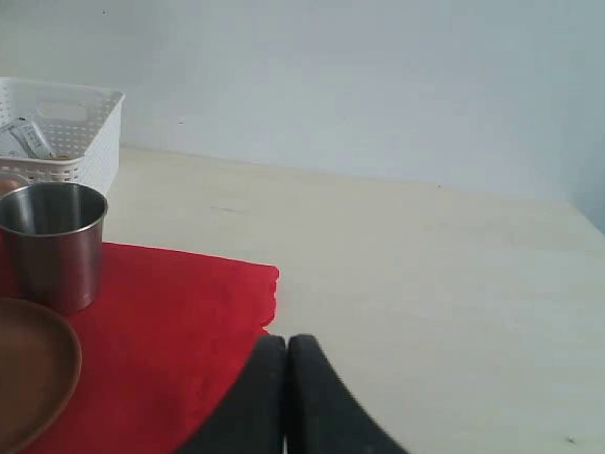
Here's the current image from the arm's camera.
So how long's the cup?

Approximately 9.3 centimeters

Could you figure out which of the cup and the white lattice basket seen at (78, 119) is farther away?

The white lattice basket

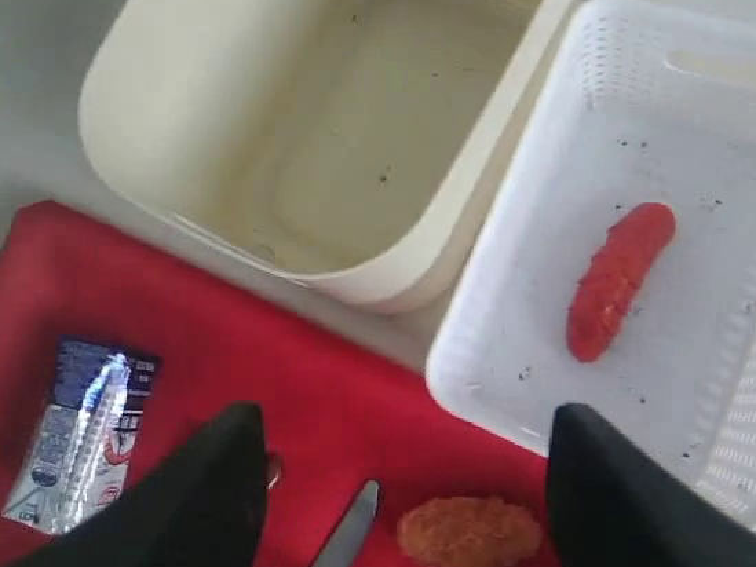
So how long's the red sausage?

Approximately 9.4 centimeters

